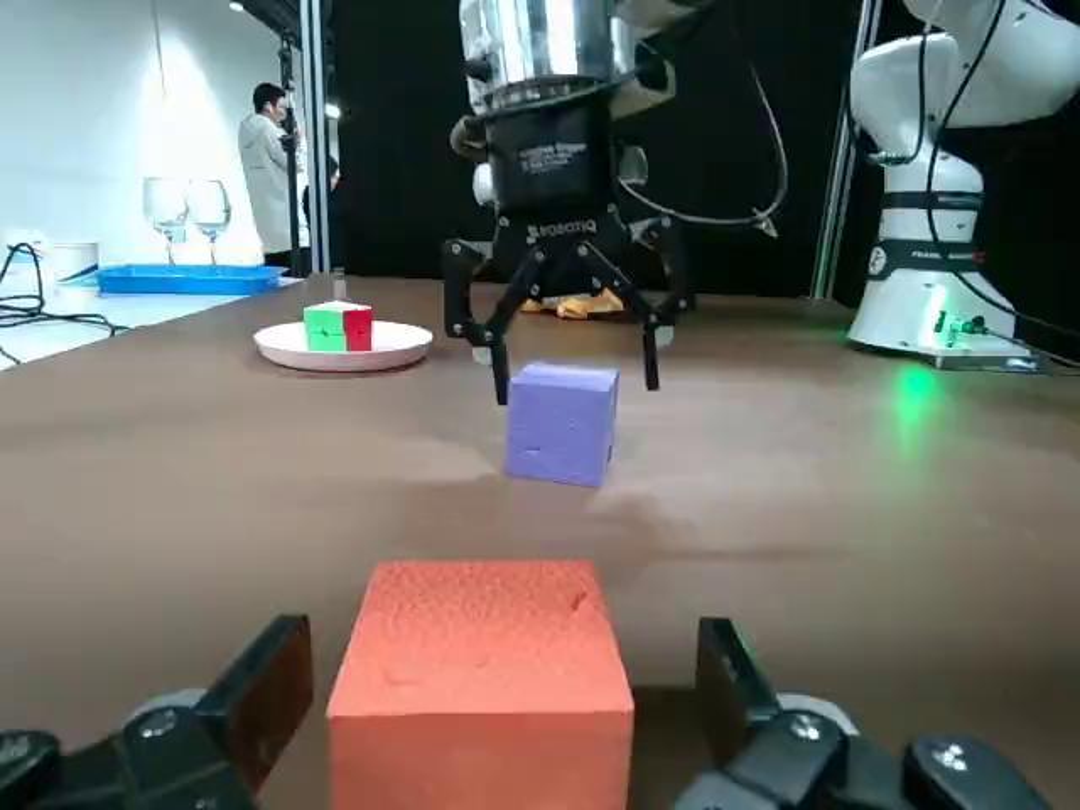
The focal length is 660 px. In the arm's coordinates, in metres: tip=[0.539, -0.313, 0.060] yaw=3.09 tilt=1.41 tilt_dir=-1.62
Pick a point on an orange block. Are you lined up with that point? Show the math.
Orange block: pixel (481, 677)
Where the gripper would land if it went straight down: (508, 626)
Offset right in the image ≈ -0.005 m
Offset up in the image ≈ -0.020 m
Image right, in the arm's axes = (cos(yaw), sin(yaw)) = (cos(3.09), sin(3.09)) = (-0.999, 0.052)
Image up, in the arm's axes = (-sin(yaw), cos(yaw)) = (-0.052, -0.999)
Move = offset right × image right + offset up × image up = -0.005 × (-0.999, 0.052) + (-0.020) × (-0.052, -0.999) = (0.006, 0.020) m
New position = tip + move = (0.539, -0.313) + (0.006, 0.020) = (0.545, -0.293) m
Distance to move = √(0.006² + 0.020²) = 0.021 m
Lined up (within 0.02 m)? 0.021 ≥ 0.02, so no
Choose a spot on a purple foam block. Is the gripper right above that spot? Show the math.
Purple foam block: pixel (561, 424)
Where the gripper would land if it went straight down: (508, 626)
Offset right in the image ≈ 0.015 m
Offset up in the image ≈ 0.237 m
Image right, in the arm's axes = (cos(yaw), sin(yaw)) = (cos(3.09), sin(3.09)) = (-0.999, 0.052)
Image up, in the arm's axes = (-sin(yaw), cos(yaw)) = (-0.052, -0.999)
Move = offset right × image right + offset up × image up = 0.015 × (-0.999, 0.052) + 0.237 × (-0.052, -0.999) = (-0.027, -0.236) m
New position = tip + move = (0.539, -0.313) + (-0.027, -0.236) = (0.512, -0.549) m
Distance to move = √((-0.027)² + (-0.236)²) = 0.238 m
Lined up (within 0.02 m)? 0.238 ≥ 0.02, so no
